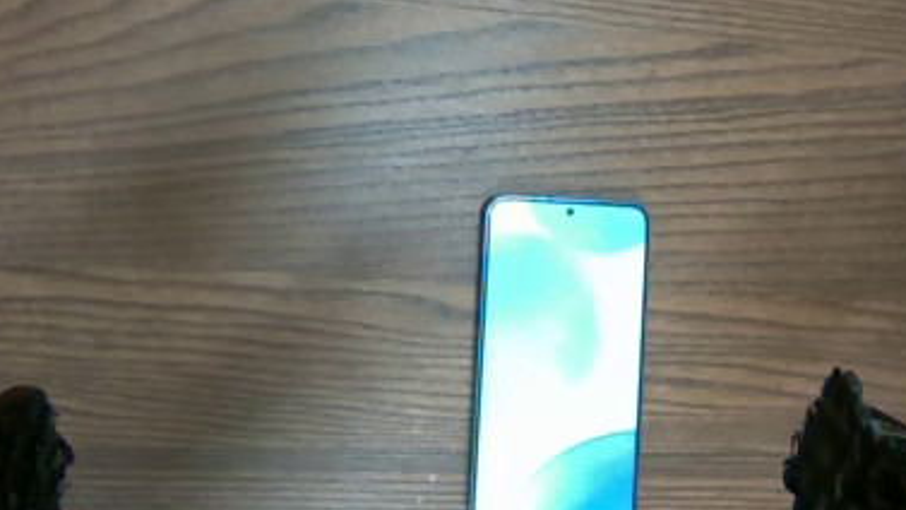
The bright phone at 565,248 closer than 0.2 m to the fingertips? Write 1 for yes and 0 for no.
0
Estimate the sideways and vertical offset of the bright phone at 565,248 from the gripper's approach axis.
0.055 m right and 0.115 m down
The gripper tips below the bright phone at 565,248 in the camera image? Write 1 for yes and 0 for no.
1
